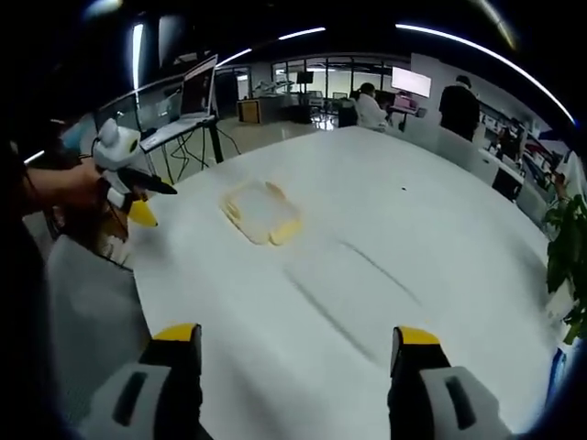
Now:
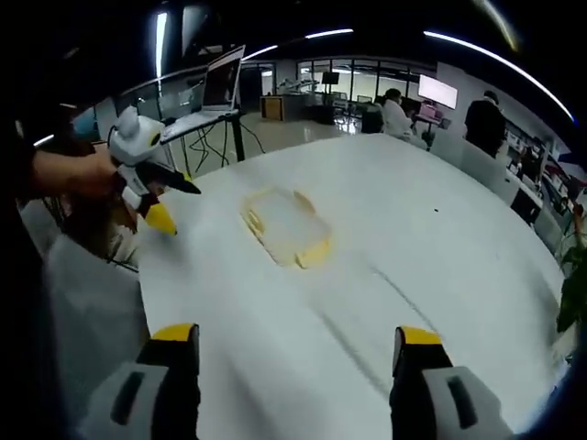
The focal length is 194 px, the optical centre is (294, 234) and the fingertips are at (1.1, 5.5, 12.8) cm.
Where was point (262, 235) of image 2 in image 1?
[239, 221]
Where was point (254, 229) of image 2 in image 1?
[232, 217]
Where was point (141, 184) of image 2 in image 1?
[123, 185]
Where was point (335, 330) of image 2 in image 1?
[307, 294]
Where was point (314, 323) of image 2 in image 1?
[289, 290]
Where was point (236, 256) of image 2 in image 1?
[216, 241]
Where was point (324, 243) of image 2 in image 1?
[296, 223]
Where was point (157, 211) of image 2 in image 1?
[139, 208]
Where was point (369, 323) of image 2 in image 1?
[341, 289]
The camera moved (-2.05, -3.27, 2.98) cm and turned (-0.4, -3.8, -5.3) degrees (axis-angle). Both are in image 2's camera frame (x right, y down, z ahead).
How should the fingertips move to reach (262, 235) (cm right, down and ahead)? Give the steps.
In image 1: (239, 221)
Lens distortion: small
Without the rotation = (239, 221) rotated by (0.4, 3.8, 5.3) degrees = (254, 216)
Disparity in y = 216 - 235 = -19 px
Pixels from centre = 216 - 234 = -18 px
Depth = (focal length × move down - pixels from centre × move ahead) / disparity = (194 × (-3.27) - (-18) × 2.98) / (-19) = (-634.38 - (-53.64)) / (-19) = -580.74 / (-19) = 30.6 cm
Right of the camera = (x - centre x) × depth / focal length = (262 - 294) × 30.6 / 194 = -5.0 cm
Down from the camera = (y - centre y) × depth / focal length = (235 - 234) × 30.6 / 194 = 0.2 cm
From the fingertips = (right, down, depth) - fingertips = (-5.0, 0.2, 30.6) - (1.1, 5.5, 12.8) = (-6.1, -5.3, 17.8) cm
If I closed now, would that point be between the fingertips? no
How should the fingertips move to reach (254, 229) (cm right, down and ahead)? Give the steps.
In image 1: (232, 217)
Lens distortion: small
Without the rotation = (232, 217) rotated by (0.4, 3.8, 5.3) degrees = (248, 211)
Disparity in y = 211 - 229 = -18 px
Pixels from centre = 211 - 234 = -23 px
Depth = (focal length × move down - pixels from centre × move ahead) / disparity = (194 × (-3.27) - (-23) × 2.98) / (-18) = (-634.38 - (-68.54)) / (-18) = -565.84 / (-18) = 31.4 cm
Right of the camera = (x - centre x) × depth / focal length = (254 - 294) × 31.4 / 194 = -6.5 cm
Down from the camera = (y - centre y) × depth / focal length = (229 - 234) × 31.4 / 194 = -0.8 cm
From the fingertips = (right, down, depth) - fingertips = (-6.5, -0.8, 31.4) - (1.1, 5.5, 12.8) = (-7.6, -6.3, 18.6) cm
If I closed now, would that point be between the fingertips? no
